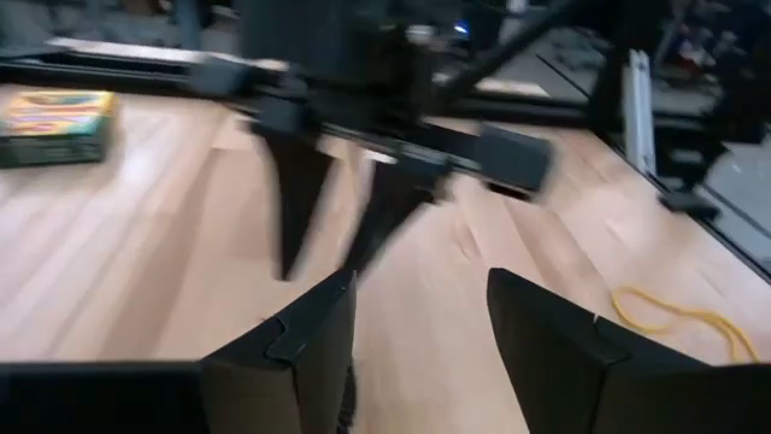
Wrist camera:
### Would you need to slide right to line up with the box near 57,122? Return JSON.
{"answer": false}

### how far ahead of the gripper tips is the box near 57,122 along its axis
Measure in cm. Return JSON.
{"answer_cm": 23}

